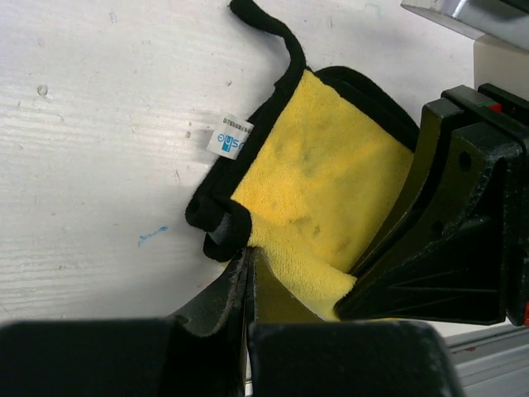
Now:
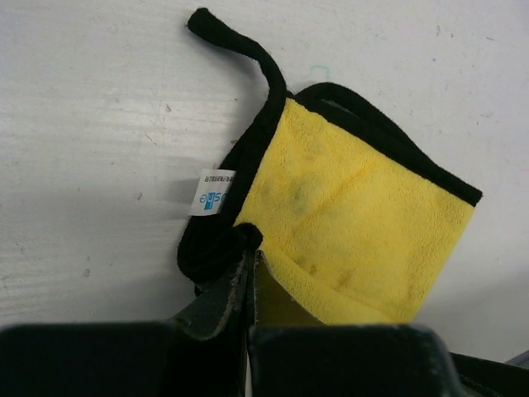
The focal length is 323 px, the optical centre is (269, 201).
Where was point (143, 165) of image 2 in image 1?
[234, 60]
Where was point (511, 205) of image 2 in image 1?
out of view
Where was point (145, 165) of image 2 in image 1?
[235, 60]
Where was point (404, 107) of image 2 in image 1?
[445, 50]
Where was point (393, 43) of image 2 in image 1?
out of view
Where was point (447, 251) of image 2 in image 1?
hidden
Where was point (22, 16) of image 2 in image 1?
out of view
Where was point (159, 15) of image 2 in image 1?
out of view
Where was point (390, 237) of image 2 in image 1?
hidden
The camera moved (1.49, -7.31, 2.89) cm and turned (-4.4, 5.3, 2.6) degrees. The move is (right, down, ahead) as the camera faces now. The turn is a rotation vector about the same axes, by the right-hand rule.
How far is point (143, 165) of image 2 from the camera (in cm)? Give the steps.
Same point in image 1: (234, 60)
Lens distortion: small
With the camera's turn undone = (234, 60) rotated by (4.4, -5.3, -2.6) degrees = (194, 29)
Shift in y = 29 - 165 = -136 px
Pixels from centre = 29 - 201 = -172 px
Depth = (focal length * move down - pixels from centre * move ahead) / shift = (323 * (-7.31) - (-172) * 2.89) / (-136) = (-2361.13 - (-497.08)) / (-136) = -1864.05 / (-136) = 13.7 cm
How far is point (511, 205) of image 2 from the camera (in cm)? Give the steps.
Same point in image 1: out of view, so can't triangulate
Depth by eye ~ 27.4 cm
